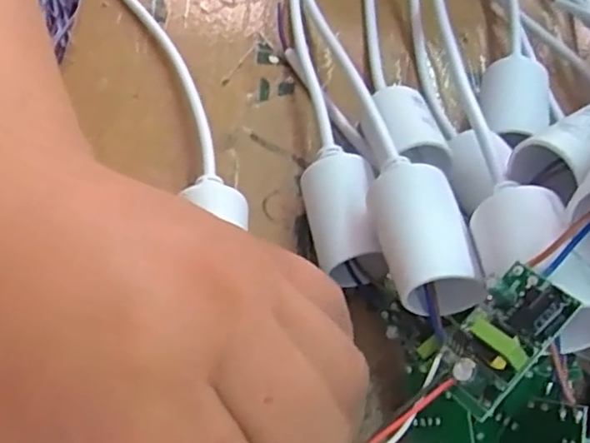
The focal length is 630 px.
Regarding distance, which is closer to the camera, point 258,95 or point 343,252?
point 343,252

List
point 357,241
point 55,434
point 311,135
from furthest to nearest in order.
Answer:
1. point 311,135
2. point 357,241
3. point 55,434

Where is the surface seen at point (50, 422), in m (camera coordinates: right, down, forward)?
(-0.052, 0.043, 0.134)

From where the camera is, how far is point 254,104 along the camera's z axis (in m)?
0.28

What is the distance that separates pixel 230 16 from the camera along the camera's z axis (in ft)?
1.01

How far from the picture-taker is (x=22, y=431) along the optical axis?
13.7 centimetres

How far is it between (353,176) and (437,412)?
0.09 meters

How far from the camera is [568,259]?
0.17 metres

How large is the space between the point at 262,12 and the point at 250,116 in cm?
6.6

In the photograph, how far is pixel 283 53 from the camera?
0.954 ft

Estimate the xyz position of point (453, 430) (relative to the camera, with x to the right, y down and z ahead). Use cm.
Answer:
(4.8, 6.3, 18.8)

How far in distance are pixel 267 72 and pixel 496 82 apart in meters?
0.10

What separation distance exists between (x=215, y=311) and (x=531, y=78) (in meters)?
0.20

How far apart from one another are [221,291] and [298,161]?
12.8cm

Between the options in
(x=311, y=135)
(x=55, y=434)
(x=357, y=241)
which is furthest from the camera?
(x=311, y=135)

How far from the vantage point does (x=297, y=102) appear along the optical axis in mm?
278

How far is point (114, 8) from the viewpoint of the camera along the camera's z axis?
11.81 inches

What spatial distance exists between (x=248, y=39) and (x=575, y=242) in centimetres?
19.0

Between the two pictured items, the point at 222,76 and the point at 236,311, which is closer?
the point at 236,311

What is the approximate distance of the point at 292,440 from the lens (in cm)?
14.2

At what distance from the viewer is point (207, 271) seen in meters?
0.14

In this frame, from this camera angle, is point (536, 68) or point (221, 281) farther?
point (536, 68)

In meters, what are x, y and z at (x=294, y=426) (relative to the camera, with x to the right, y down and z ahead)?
(0.000, 0.047, 0.143)
